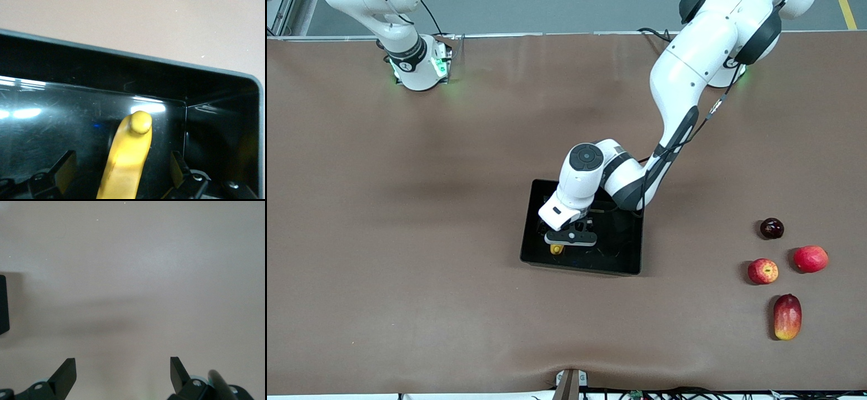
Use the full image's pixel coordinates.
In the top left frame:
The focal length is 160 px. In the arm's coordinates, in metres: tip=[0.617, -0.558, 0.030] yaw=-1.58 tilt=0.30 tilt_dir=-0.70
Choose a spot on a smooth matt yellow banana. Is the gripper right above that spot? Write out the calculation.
Smooth matt yellow banana: pixel (126, 159)
Where the gripper would land: (123, 161)
Error right in the picture ~ 0.001 m
Error up in the picture ~ 0.005 m
Picture right, in the arm's axes = (cos(yaw), sin(yaw)) = (cos(-1.58), sin(-1.58)) = (-0.009, -1.000)
Picture up, in the arm's axes = (-sin(yaw), cos(yaw)) = (1.000, -0.009)
Move = error right * picture right + error up * picture up = 0.001 * (-0.009, -1.000) + 0.005 * (1.000, -0.009) = (0.005, -0.001) m
New position = tip + move = (0.617, -0.558) + (0.005, -0.001) = (0.622, -0.559) m
Length of the move = sqrt(0.005**2 + (-0.001)**2) = 0.005 m
Lined up (within 0.02 m)? 0.005 < 0.02, so yes
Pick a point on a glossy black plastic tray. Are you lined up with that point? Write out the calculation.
Glossy black plastic tray: pixel (215, 120)
Where the gripper would land: (123, 161)
Error right in the picture ~ 0.097 m
Error up in the picture ~ 0.041 m
Picture right, in the arm's axes = (cos(yaw), sin(yaw)) = (cos(-1.58), sin(-1.58)) = (-0.009, -1.000)
Picture up, in the arm's axes = (-sin(yaw), cos(yaw)) = (1.000, -0.009)
Move = error right * picture right + error up * picture up = 0.097 * (-0.009, -1.000) + 0.041 * (1.000, -0.009) = (0.040, -0.097) m
New position = tip + move = (0.617, -0.558) + (0.040, -0.097) = (0.657, -0.655) m
Length of the move = sqrt(0.040**2 + (-0.097)**2) = 0.105 m
Lined up (within 0.02 m)? 0.105 >= 0.02, so no
